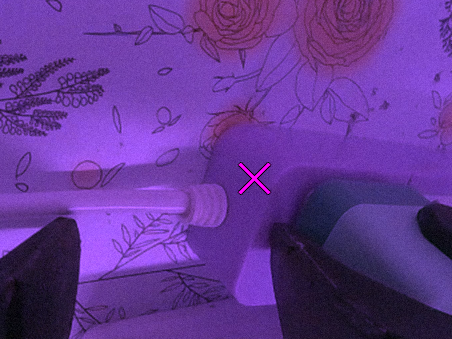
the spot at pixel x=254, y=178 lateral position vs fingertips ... right: 23 millimeters
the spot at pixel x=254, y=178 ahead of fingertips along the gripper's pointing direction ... 13 millimeters
